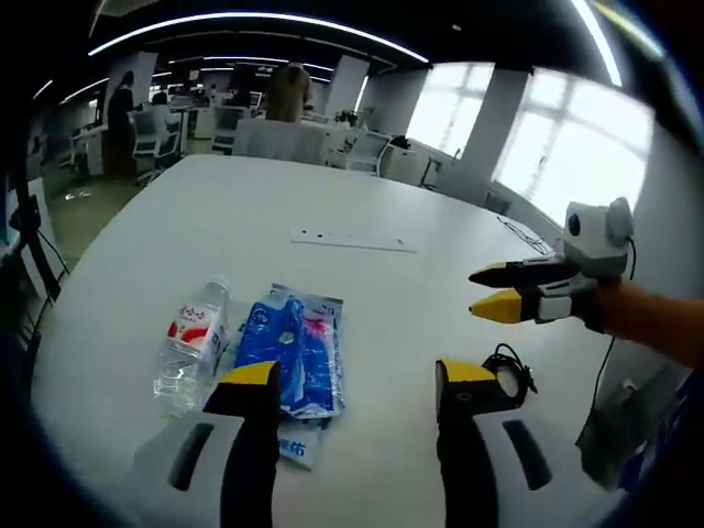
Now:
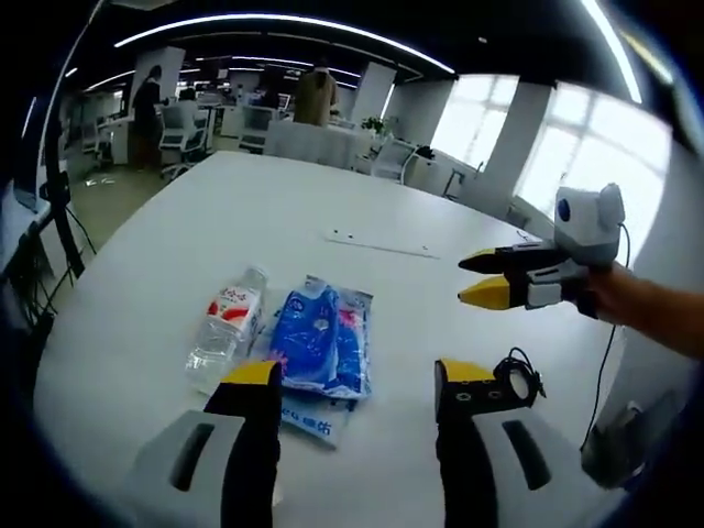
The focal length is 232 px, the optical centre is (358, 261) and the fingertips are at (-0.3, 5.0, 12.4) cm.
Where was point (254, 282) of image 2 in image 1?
[214, 297]
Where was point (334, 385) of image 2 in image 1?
[302, 404]
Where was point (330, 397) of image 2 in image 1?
[299, 419]
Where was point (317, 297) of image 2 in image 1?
[282, 307]
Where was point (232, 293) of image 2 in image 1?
[191, 311]
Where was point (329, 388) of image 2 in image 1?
[297, 409]
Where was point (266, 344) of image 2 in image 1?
[231, 363]
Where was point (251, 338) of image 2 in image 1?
[215, 357]
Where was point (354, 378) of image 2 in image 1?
[325, 394]
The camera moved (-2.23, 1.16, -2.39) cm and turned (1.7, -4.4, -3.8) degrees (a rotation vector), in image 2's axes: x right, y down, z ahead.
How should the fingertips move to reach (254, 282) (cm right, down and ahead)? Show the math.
In image 1: (214, 297)
Lens distortion: too large to triangulate
Estimated depth ≈ 25.9 cm
Right of the camera ≈ -12.5 cm
Down from the camera ≈ 2.5 cm
From the fingertips = (right, down, depth) - fingertips = (-12.5, 2.5, 25.9) - (-0.3, 5.0, 12.4) = (-12.2, -2.5, 13.5) cm
Between the fingers? no
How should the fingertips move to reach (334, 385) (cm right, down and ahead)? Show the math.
In image 1: (302, 404)
Lens distortion: too large to triangulate
Estimated depth ≈ 19.9 cm
Right of the camera ≈ -2.3 cm
Down from the camera ≈ 11.9 cm
From the fingertips = (right, down, depth) - fingertips = (-2.3, 11.9, 19.9) - (-0.3, 5.0, 12.4) = (-2.0, 6.9, 7.5) cm
Between the fingers? no
